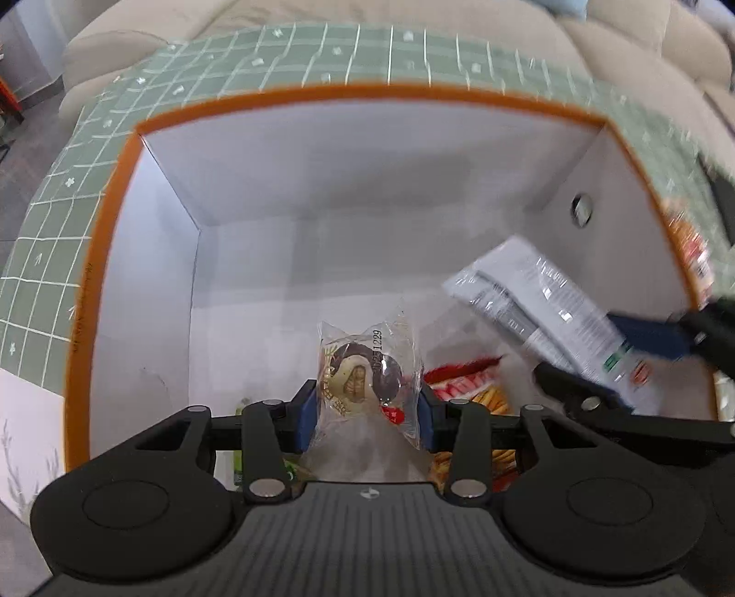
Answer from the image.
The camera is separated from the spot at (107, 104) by 0.312 meters.
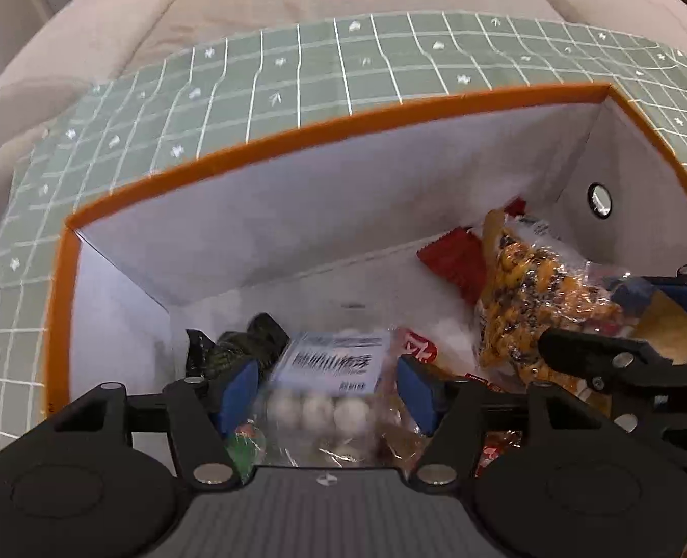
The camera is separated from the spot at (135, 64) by 0.444 meters.
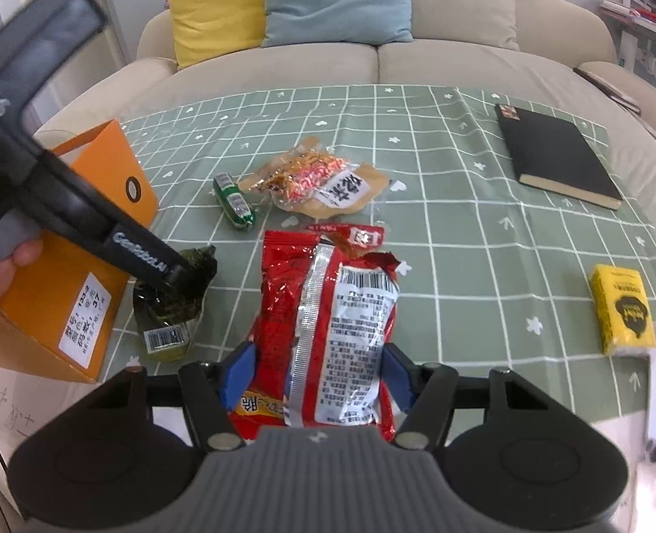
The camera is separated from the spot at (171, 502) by 0.036 meters.
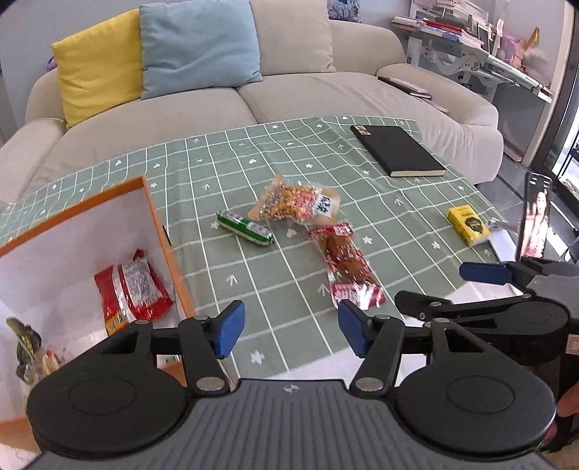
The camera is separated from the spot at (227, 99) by 0.725 meters.
